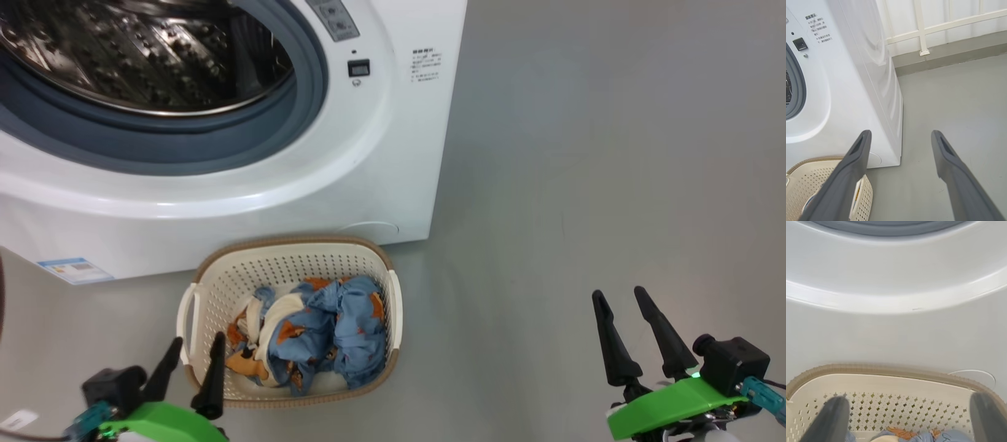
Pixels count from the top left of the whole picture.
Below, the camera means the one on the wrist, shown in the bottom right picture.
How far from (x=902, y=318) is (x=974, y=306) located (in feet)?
0.26

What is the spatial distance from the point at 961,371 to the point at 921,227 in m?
0.23

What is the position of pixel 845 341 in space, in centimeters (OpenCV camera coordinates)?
(-6.0, 1.3, 36.6)

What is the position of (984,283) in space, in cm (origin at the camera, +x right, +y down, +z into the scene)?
(9.1, -5.0, 31.8)

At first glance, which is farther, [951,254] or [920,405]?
[920,405]

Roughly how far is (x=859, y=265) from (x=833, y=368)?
5.31 inches

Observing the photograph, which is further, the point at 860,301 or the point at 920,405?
the point at 920,405

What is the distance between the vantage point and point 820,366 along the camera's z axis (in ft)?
1.22

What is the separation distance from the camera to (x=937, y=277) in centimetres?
31.8

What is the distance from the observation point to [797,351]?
0.37 meters

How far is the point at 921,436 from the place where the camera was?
0.42m

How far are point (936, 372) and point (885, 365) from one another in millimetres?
68

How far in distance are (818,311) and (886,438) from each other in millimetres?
180

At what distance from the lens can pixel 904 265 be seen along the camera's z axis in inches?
12.09

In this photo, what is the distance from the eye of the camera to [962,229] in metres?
0.28

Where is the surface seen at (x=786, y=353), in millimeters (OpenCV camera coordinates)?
(-129, 26, 373)

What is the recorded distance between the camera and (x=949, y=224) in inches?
10.95

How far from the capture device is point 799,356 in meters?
0.38

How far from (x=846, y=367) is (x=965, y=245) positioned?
0.649 ft

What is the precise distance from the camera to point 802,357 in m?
0.38
